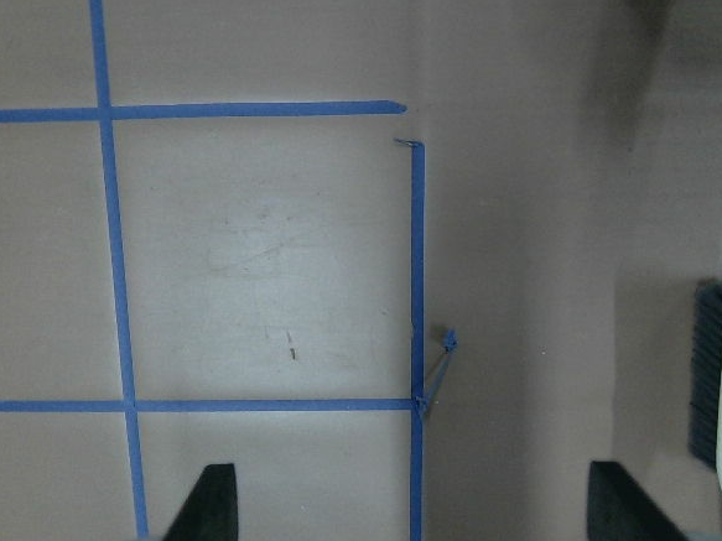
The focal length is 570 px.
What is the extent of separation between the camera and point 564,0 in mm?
418

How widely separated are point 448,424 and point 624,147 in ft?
0.852

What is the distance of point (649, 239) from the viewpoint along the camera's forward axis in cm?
44.5

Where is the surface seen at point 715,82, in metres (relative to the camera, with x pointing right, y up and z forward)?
(0.265, 0.141, 0.423)

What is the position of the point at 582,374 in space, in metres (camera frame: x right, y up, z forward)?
(0.181, -0.085, 0.466)

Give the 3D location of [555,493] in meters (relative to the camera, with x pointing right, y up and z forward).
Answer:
(0.165, -0.189, 0.484)

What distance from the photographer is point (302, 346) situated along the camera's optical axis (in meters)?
0.472

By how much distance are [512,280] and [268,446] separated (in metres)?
0.246

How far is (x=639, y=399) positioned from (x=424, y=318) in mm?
190

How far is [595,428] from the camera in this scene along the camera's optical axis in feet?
1.553

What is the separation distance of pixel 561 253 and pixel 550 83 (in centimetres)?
13.0

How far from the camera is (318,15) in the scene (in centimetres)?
42.7

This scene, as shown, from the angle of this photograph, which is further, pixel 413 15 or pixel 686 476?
pixel 686 476

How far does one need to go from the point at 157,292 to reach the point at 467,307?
0.250 meters

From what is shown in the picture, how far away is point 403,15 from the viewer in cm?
42.4

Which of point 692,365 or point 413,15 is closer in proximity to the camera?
point 413,15

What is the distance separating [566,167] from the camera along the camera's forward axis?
0.438 metres

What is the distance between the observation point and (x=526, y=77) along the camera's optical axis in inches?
16.86

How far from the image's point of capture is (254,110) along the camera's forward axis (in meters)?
0.441

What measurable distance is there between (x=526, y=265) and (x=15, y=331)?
16.57 inches

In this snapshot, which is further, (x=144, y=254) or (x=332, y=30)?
(x=144, y=254)
